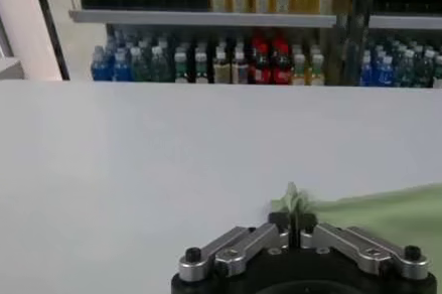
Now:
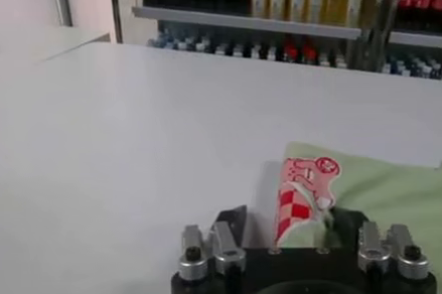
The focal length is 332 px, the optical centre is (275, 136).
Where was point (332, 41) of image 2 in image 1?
[306, 30]
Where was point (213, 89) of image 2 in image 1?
[164, 149]
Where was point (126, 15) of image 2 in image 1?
[63, 22]
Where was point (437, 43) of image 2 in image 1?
[419, 24]
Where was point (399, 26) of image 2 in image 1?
[377, 9]
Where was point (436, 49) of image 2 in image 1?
[417, 30]
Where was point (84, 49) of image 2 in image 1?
out of view
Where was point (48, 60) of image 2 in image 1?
out of view
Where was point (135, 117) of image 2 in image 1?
[28, 235]
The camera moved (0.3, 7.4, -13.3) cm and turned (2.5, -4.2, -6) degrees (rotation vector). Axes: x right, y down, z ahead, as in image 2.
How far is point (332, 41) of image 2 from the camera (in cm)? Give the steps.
In image 1: (306, 30)
Lens distortion: small
With the camera's turn undone = (306, 30) rotated by (-2.5, 4.2, 6) degrees = (340, 50)
Disparity in y = 50 - 41 = 9 px, too small to triangulate
Depth ≈ 149.4 cm
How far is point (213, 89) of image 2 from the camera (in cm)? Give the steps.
In image 1: (164, 149)
Lens distortion: small
With the camera's turn undone = (164, 149) rotated by (-2.5, 4.2, 6) degrees = (189, 153)
Disparity in y = 153 - 89 = 64 px
Pixels from centre = 153 - 136 = 17 px
Depth = (focal length × move down - pixels from centre × move ahead) / disparity = (332 × 7.4 - 17 × (-13.3)) / 64 = (2456.8 - (-226.1)) / 64 = 2682.9 / 64 = 41.9 cm
